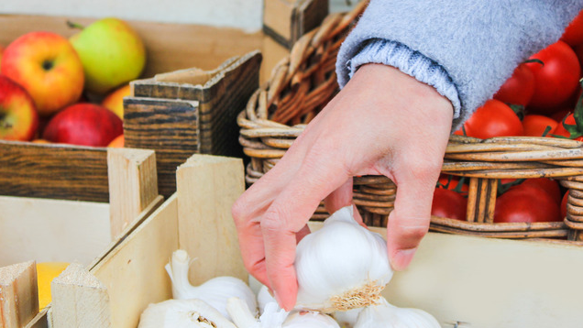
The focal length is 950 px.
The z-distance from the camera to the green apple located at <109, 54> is 95.7cm.
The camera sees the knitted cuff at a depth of 54.6cm.
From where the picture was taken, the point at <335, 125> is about 53.7cm away.
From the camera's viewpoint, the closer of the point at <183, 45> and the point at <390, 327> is the point at <390, 327>.
